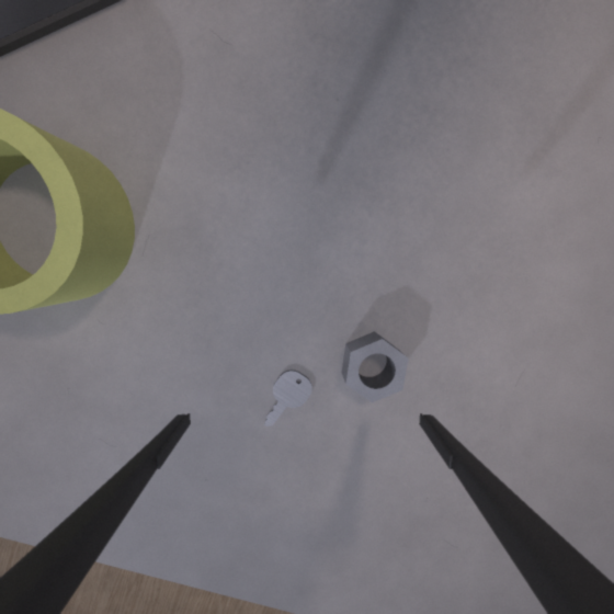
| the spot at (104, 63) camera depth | 17.9 cm |
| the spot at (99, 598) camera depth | 99.2 cm |
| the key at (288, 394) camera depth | 21.5 cm |
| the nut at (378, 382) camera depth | 20.7 cm |
